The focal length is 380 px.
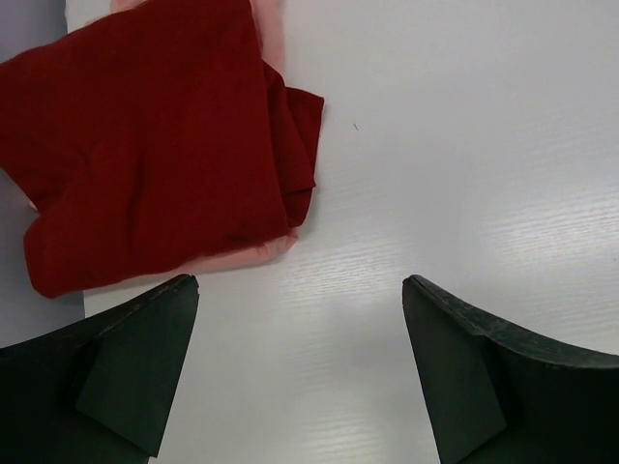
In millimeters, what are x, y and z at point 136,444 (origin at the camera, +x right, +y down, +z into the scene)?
(-47, 55, 100)

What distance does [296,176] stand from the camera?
294mm

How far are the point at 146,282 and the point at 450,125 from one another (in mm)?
294

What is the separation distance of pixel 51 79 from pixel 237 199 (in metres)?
0.175

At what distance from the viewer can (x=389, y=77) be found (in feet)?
1.049

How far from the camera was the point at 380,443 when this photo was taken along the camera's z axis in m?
0.279

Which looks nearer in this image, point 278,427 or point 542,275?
point 542,275

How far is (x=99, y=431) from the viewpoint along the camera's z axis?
83mm

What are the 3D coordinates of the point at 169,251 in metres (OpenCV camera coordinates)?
(-0.106, 0.011, 0.282)

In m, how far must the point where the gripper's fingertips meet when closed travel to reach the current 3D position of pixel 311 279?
0.161

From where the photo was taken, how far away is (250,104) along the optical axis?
279 millimetres

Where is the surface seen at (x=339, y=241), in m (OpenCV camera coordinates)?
(0.023, 0.003, 0.309)

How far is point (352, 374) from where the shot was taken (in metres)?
0.291

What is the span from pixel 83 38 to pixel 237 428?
32.7cm

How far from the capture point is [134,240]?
0.283m

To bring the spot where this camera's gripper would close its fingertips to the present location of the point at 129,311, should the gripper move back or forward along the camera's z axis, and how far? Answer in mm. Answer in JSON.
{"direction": "back", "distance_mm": 48}

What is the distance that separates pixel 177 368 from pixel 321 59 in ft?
0.968

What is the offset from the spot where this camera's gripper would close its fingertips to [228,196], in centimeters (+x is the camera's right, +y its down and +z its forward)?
(-5.4, -4.6, 12.4)

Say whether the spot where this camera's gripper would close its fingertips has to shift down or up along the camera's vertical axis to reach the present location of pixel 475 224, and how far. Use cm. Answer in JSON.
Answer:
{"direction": "up", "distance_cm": 2.6}

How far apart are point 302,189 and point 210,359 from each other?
161 mm

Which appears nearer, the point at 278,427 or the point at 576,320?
the point at 576,320

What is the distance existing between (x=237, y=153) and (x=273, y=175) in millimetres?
32

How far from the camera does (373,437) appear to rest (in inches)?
11.06

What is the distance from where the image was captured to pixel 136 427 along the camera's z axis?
0.100 meters
